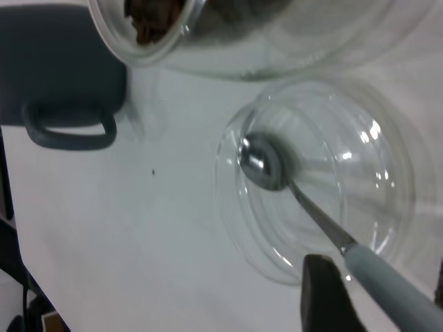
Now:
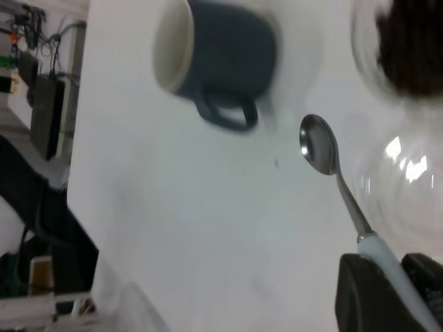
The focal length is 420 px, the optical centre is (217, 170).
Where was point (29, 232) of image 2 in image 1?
[29, 292]
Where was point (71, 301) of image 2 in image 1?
out of view
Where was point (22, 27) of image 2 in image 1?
out of view
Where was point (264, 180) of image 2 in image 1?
[149, 197]
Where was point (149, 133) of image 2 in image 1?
[57, 170]
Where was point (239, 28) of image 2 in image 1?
[59, 24]
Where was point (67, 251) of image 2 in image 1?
hidden
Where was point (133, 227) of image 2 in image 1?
[70, 276]
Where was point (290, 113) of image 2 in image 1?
[149, 110]
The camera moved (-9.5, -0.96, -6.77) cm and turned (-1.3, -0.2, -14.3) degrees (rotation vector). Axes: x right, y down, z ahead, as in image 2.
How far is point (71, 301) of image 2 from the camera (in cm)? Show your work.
Same point in image 1: out of view, so can't triangulate
Depth ≈ 173.1 cm
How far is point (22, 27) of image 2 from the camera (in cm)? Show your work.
Same point in image 1: out of view, so can't triangulate
Depth ≈ 199.2 cm
